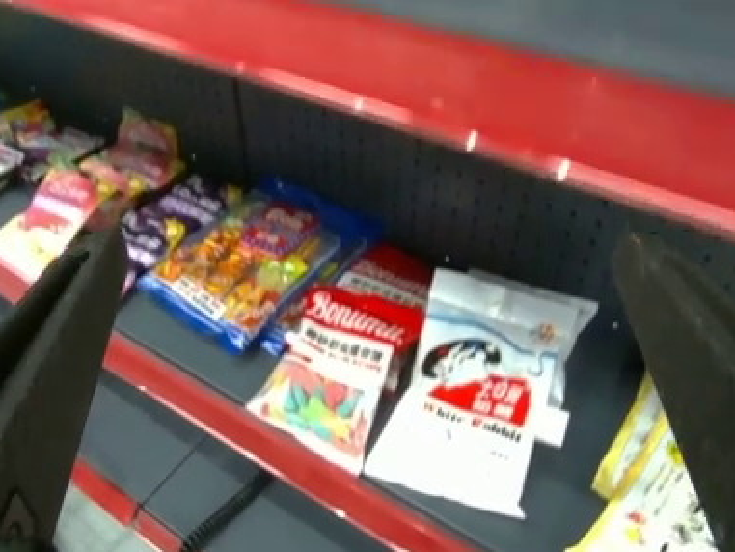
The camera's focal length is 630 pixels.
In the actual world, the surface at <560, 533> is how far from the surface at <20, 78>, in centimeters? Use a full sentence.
The estimated distance from the surface at <20, 78> to the surface at <560, 533> is 103.1 centimeters.
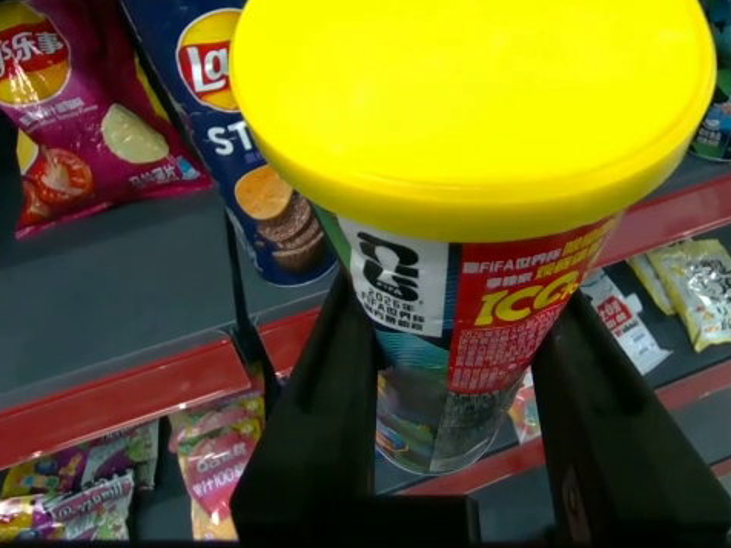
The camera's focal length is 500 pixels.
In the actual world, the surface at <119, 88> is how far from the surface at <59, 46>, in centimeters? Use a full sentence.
The estimated distance from the surface at <59, 46> to the surface at <119, 88> is 4.7 centimeters.
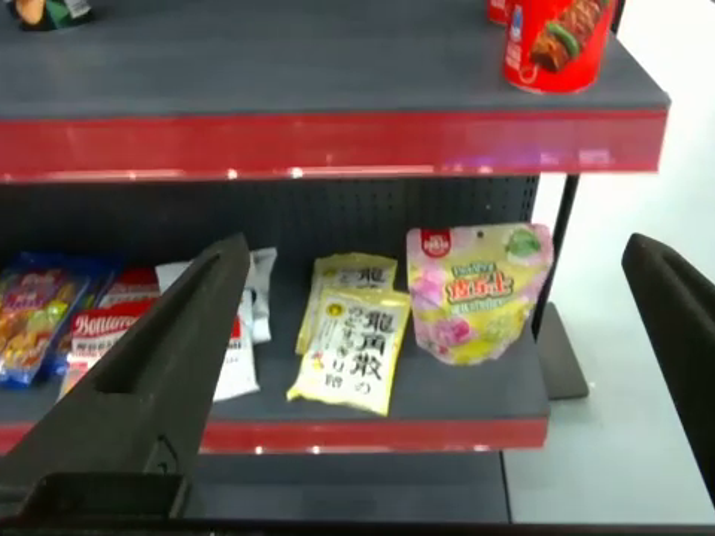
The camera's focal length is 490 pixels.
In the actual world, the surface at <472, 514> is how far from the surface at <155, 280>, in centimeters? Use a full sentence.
The estimated distance from the surface at <155, 280> to the surface at <472, 514> is 69.0 centimeters.
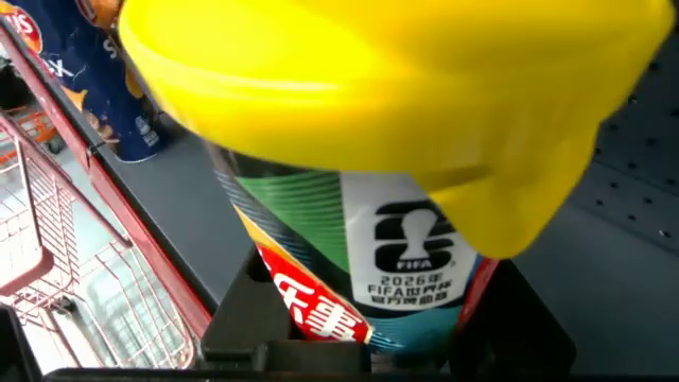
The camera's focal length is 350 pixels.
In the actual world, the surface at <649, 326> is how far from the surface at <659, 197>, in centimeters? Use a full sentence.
The estimated distance from the surface at <659, 197> to the surface at <649, 326> is 9.3 centimeters.
